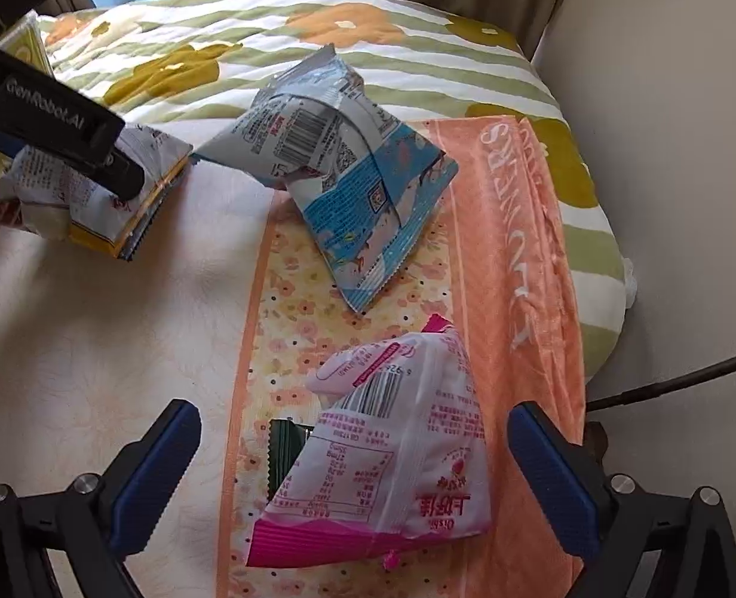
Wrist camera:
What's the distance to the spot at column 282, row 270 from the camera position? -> 18.4 cm
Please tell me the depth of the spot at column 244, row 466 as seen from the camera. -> 14.0 cm
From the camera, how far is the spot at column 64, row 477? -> 11.7 cm
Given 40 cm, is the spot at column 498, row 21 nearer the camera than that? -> no
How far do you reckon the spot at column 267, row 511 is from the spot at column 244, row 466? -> 5.3 cm
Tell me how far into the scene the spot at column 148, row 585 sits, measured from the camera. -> 10.5 cm
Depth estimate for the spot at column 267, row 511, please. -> 9.3 cm
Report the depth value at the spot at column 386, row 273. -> 17.9 cm
